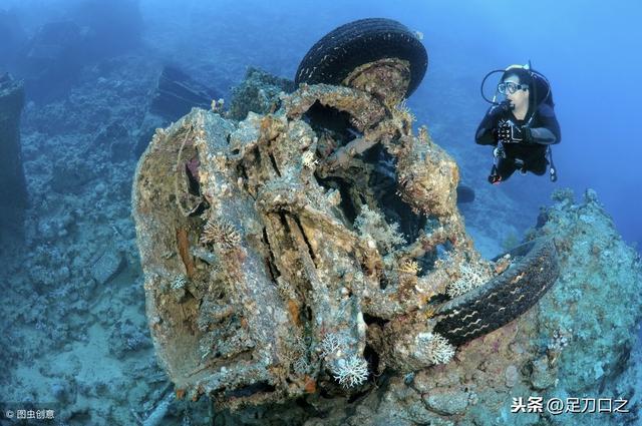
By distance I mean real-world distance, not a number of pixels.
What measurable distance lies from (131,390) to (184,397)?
394 cm

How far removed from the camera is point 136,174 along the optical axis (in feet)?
13.0

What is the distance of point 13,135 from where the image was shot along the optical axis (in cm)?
906

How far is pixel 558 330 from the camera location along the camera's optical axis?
3.97 m

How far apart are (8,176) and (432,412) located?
33.5 ft

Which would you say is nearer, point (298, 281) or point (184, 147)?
point (298, 281)

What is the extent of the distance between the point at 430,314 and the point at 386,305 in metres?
0.40

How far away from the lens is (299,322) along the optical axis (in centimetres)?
317

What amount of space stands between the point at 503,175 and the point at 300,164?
4241 millimetres

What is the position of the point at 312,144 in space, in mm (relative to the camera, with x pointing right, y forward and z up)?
(-79, 3689, 635)

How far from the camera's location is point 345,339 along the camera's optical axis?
9.25 ft

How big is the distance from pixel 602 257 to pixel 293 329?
4219 mm

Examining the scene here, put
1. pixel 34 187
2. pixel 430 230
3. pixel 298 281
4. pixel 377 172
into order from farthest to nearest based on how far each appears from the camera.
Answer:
pixel 34 187, pixel 377 172, pixel 430 230, pixel 298 281

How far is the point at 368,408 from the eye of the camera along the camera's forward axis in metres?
3.47

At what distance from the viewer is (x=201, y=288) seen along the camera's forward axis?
3902mm

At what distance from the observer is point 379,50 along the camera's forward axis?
505 centimetres

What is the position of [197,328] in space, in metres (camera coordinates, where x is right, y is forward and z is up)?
(-1.18, 3.76, -1.10)

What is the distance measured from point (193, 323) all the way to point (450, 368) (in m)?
2.45

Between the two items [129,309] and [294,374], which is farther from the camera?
[129,309]

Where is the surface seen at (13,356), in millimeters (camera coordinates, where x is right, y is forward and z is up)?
(-5308, 6840, -2476)

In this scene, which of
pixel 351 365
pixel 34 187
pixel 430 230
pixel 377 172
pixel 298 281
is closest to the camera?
pixel 351 365

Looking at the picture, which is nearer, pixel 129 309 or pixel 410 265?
pixel 410 265

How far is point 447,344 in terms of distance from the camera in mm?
3309
